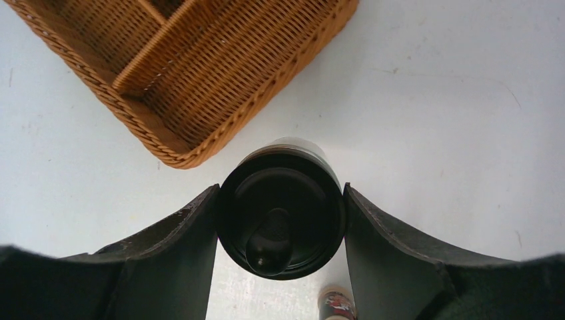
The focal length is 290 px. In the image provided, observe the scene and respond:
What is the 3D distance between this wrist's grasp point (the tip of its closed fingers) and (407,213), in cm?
22.6

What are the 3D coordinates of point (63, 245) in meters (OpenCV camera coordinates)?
(-0.289, 0.111, 0.370)

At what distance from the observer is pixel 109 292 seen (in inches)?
2.08

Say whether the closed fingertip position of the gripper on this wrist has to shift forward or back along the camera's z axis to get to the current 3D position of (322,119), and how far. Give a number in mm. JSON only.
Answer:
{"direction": "forward", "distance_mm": 184}

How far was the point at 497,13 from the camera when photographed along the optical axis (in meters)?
0.313

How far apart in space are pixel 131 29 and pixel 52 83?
131 millimetres

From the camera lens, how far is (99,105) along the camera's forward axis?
1.199 ft

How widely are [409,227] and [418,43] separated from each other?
298 mm

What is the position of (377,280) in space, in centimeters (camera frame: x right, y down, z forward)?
(3.0, 3.9, 9.3)

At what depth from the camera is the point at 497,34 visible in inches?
12.30

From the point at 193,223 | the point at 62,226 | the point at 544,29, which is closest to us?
the point at 193,223

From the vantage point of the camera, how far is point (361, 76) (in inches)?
12.95

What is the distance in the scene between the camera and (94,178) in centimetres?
36.6

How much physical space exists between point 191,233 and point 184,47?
0.994ft

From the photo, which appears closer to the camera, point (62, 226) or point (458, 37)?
point (458, 37)

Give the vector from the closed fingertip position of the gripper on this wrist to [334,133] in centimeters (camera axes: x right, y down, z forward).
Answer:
(5.8, -4.8, 18.3)

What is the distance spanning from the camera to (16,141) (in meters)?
0.378

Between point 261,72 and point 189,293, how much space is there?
0.923 feet

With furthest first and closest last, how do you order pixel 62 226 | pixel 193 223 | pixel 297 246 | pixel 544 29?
pixel 62 226 → pixel 544 29 → pixel 297 246 → pixel 193 223

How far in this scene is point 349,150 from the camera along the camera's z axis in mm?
330

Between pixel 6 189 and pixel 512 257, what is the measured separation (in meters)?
0.627

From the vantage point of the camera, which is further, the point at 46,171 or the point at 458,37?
the point at 46,171

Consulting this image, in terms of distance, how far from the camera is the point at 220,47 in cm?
33.9

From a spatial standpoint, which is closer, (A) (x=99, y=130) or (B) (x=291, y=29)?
(B) (x=291, y=29)

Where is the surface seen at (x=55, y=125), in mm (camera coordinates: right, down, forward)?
(-301, -45, 372)

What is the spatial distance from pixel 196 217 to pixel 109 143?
1.082 feet

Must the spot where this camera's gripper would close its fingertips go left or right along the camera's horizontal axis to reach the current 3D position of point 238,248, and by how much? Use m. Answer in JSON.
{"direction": "left", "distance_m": 0.020}
